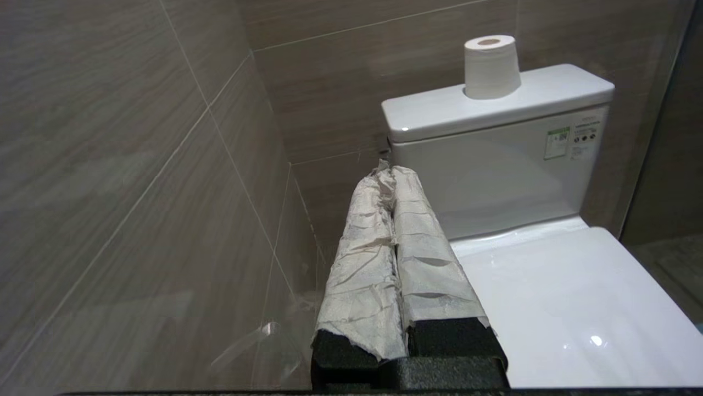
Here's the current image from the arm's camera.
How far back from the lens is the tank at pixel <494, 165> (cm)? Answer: 71.6 cm
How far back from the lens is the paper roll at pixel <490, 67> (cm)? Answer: 68.3 cm
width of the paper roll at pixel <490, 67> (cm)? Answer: 10.3 cm
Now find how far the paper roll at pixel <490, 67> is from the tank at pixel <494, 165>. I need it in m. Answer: 0.189 m
